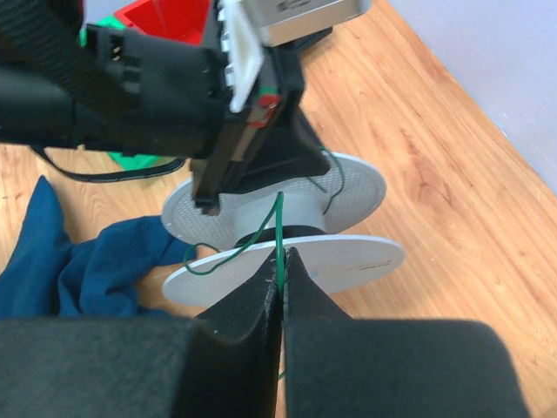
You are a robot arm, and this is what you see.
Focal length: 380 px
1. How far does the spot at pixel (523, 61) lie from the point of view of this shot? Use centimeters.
Approximately 44.0 cm
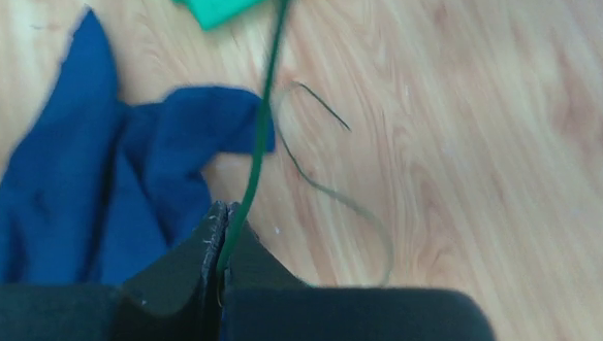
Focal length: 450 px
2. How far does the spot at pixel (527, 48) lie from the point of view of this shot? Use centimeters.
Approximately 47.4 cm
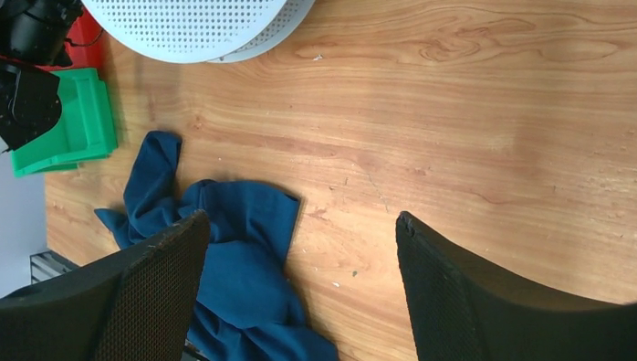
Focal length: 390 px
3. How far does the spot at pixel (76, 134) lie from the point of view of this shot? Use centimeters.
Approximately 62.6 cm
